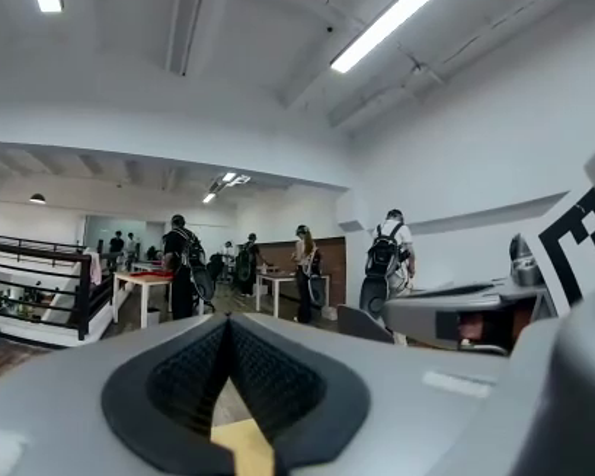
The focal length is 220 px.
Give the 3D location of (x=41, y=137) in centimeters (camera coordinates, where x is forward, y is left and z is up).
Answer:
(108.8, 250.4, 97.1)

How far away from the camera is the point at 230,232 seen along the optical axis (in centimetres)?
518.0

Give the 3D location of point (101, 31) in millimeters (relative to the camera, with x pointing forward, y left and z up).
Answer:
(1133, 2016, 2314)

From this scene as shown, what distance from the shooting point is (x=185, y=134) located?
2.021m

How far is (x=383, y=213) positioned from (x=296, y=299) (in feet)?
8.990

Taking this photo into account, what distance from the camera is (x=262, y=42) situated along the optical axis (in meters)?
1.918

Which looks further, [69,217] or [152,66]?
[69,217]

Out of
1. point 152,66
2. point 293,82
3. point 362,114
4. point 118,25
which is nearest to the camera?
point 118,25

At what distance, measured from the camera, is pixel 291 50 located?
2081 mm

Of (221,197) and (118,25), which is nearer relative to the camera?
(118,25)

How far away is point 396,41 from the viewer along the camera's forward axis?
1.713 metres

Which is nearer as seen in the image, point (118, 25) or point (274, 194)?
point (118, 25)

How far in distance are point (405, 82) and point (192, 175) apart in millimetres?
4250

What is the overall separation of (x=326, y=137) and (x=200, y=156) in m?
2.011

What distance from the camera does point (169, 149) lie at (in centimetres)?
191.1

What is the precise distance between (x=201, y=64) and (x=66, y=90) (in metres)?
1.676

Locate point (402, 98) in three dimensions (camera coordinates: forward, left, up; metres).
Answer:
(2.667, -1.532, 1.820)

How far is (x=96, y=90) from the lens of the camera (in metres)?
1.419

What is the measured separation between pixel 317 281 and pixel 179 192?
361.9cm

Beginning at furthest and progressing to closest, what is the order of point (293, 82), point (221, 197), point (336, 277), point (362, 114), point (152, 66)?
1. point (221, 197)
2. point (336, 277)
3. point (362, 114)
4. point (293, 82)
5. point (152, 66)

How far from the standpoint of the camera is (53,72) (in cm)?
105.1

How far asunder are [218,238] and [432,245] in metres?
4.256

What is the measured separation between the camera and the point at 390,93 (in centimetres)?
258.7
